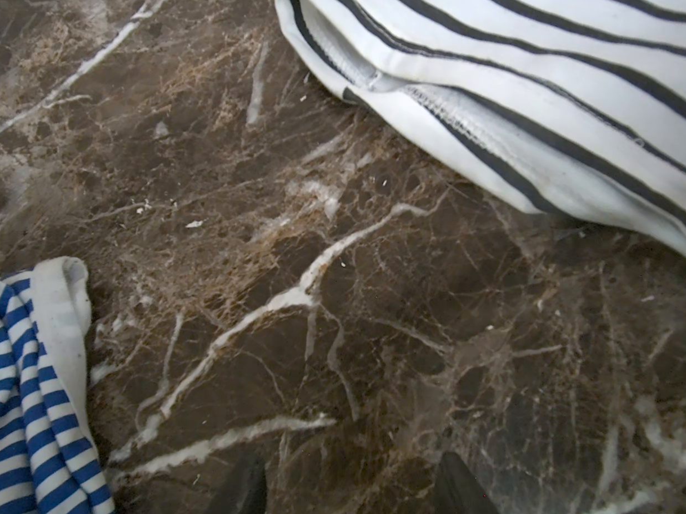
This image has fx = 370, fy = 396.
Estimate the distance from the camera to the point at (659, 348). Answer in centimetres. 13.0
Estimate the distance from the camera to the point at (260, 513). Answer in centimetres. 9.0
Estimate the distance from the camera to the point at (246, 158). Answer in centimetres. 17.1
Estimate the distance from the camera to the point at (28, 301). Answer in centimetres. 15.1
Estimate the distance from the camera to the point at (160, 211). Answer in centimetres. 17.1
